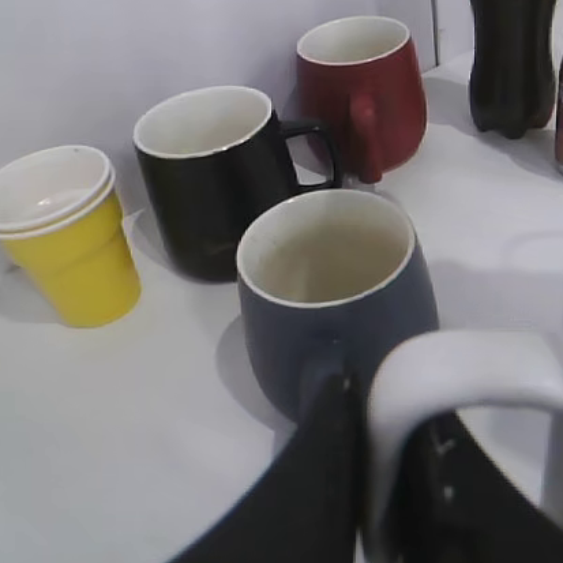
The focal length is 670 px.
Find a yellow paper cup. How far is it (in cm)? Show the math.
Pixel: (57, 232)
Edge pixels: (14, 161), (138, 296)
Size in pixels = sqrt((138 - 14)^2 + (296 - 161)^2) = 183 px
Actual size: about 10.0 cm
Distance from the camera = focal length * actual size / size in pixels = 670 * 10.0 / 183 = 36.6 cm
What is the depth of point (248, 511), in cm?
7.6
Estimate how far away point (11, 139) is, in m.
0.407
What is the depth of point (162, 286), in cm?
40.9
